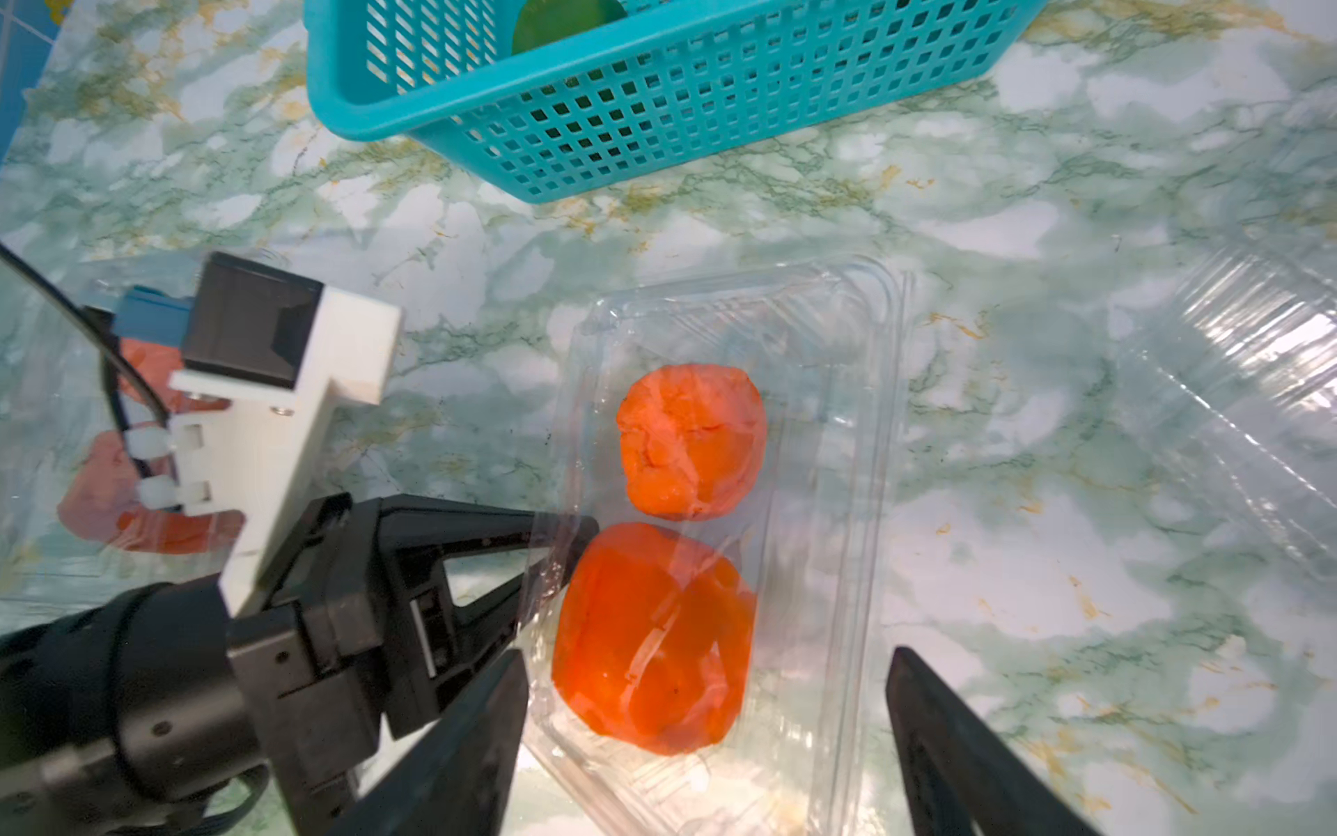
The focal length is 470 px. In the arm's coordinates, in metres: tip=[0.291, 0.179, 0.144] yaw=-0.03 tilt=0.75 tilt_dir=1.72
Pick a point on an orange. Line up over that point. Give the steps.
Orange: at (652, 651)
Spot straight below the gripper: (729, 620)
Error right in the image ≈ -0.024 m
Error up in the image ≈ -0.007 m
Image right, in the arm's axes = (cos(yaw), sin(yaw)) = (cos(-0.03), sin(-0.03)) = (1.000, -0.030)
Image up, in the arm's axes = (-sin(yaw), cos(yaw)) = (0.030, 1.000)
Move = error right · image right + error up · image up = -0.024 · (1.000, -0.030) + (-0.007) · (0.030, 1.000) = (-0.024, -0.006) m
Target = tip + move = (0.291, 0.179) + (-0.024, -0.006) = (0.267, 0.173) m
Distance to move = √((-0.024)² + (-0.006)²) = 0.025 m
Already lined up (within 0.02 m)? 0.025 ≥ 0.02, so no
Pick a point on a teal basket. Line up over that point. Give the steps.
Teal basket: at (698, 76)
Spot straight below the gripper: (729, 620)
Error right in the image ≈ -0.009 m
Error up in the image ≈ 0.211 m
Image right, in the arm's axes = (cos(yaw), sin(yaw)) = (cos(-0.03), sin(-0.03)) = (1.000, -0.030)
Image up, in the arm's axes = (-sin(yaw), cos(yaw)) = (0.030, 1.000)
Move = error right · image right + error up · image up = -0.009 · (1.000, -0.030) + 0.211 · (0.030, 1.000) = (-0.003, 0.211) m
Target = tip + move = (0.291, 0.179) + (-0.003, 0.211) = (0.288, 0.390) m
Distance to move = √((-0.003)² + 0.211²) = 0.211 m
Already lined up (within 0.02 m)? 0.211 ≥ 0.02, so no
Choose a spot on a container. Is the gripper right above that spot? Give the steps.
Container: at (805, 326)
Spot straight below the gripper: (729, 620)
Error right in the image ≈ 0.037 m
Error up in the image ≈ 0.129 m
Image right, in the arm's axes = (cos(yaw), sin(yaw)) = (cos(-0.03), sin(-0.03)) = (1.000, -0.030)
Image up, in the arm's axes = (-sin(yaw), cos(yaw)) = (0.030, 1.000)
Move = error right · image right + error up · image up = 0.037 · (1.000, -0.030) + 0.129 · (0.030, 1.000) = (0.041, 0.128) m
Target = tip + move = (0.291, 0.179) + (0.041, 0.128) = (0.332, 0.307) m
Distance to move = √(0.041² + 0.128²) = 0.134 m
Lined up (within 0.02 m)? 0.134 ≥ 0.02, so no
